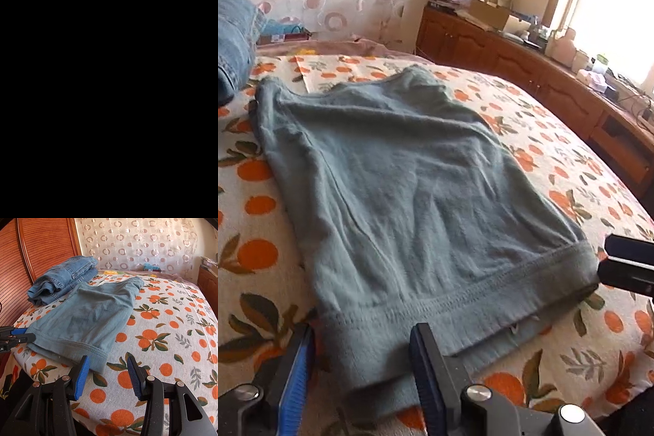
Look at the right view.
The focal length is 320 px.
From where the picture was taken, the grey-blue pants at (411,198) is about 19.7 cm away.
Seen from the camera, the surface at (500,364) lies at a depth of 15.3 cm.
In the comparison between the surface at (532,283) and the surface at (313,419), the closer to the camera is the surface at (313,419).
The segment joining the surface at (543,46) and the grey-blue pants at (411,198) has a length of 199.1 cm.
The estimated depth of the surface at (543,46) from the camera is 171.8 cm.
